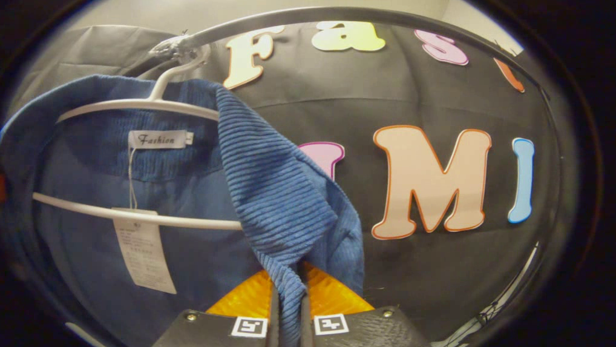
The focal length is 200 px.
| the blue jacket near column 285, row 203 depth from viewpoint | 0.128 meters |
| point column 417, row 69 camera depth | 0.431 meters |
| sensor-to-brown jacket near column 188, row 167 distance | no brown jacket visible |
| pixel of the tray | can't see any tray |
